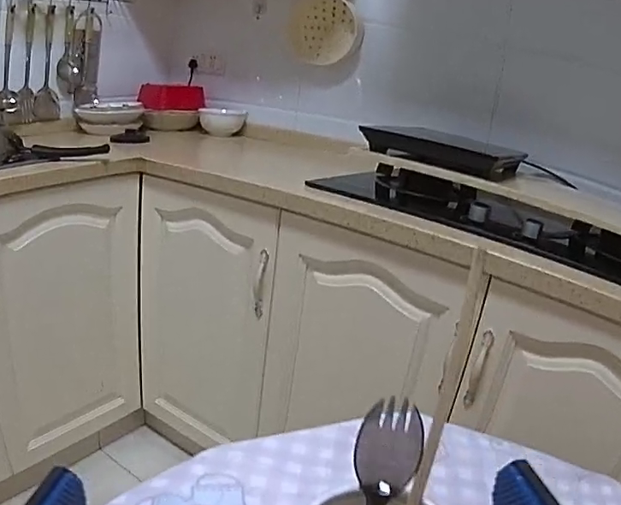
Work out whether the metal spork at (381,472) or point (173,329) is the more distant one.
point (173,329)
Checking: how far is point (304,478) from point (298,251)? No need to be exact. Spell it out.
sixty-three centimetres
Is point (304,478) or is point (298,251) the farther one from the camera?
point (298,251)
What's the depth to point (464,120)? No need to be exact. Spell it out.
one hundred thirty-two centimetres
Find the distance between point (125,382) and the camera. No need to be exact. Spell it out.
one hundred thirty-two centimetres
Estimate the distance between the camera and point (72,38). No need to be exact. Spell it out.
one hundred forty-six centimetres
Say how far the metal spork at (381,472) is from point (72,38). No need to be exact. Spell it out.
one hundred sixty-six centimetres
How far would I have to move to get from point (173,329) to point (464,120) in a straight line? No need to be exact. Spell it out.
ninety-one centimetres
